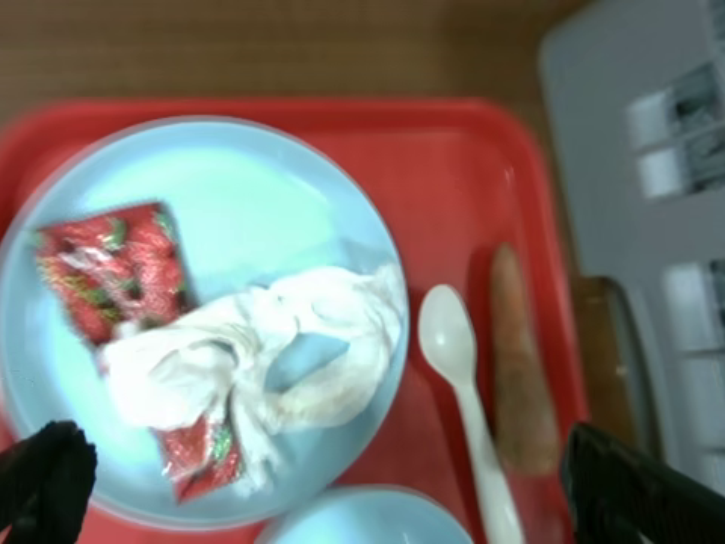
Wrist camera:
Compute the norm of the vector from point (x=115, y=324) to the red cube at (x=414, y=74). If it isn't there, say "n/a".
n/a

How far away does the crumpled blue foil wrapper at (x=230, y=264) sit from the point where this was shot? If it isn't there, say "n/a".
n/a

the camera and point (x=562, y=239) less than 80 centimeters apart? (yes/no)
yes

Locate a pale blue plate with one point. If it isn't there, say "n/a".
(x=266, y=180)

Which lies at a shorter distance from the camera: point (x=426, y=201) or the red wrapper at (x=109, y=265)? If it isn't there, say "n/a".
The closer one is the red wrapper at (x=109, y=265).

